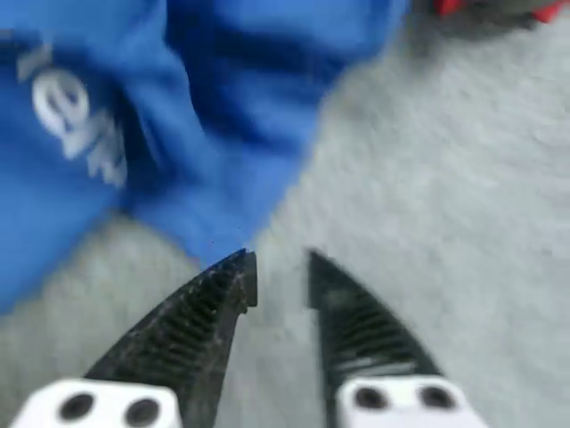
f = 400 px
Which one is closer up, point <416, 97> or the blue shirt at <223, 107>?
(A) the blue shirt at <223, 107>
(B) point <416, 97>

A

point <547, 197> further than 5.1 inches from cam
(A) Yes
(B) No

A

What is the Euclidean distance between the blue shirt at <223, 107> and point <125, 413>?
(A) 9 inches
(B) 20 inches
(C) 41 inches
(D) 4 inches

D

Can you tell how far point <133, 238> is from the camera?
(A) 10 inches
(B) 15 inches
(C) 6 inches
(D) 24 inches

C

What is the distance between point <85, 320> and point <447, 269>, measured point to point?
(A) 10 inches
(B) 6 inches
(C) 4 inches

B

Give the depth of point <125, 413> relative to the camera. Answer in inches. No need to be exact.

3 inches

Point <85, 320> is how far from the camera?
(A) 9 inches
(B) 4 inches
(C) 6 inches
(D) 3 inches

C

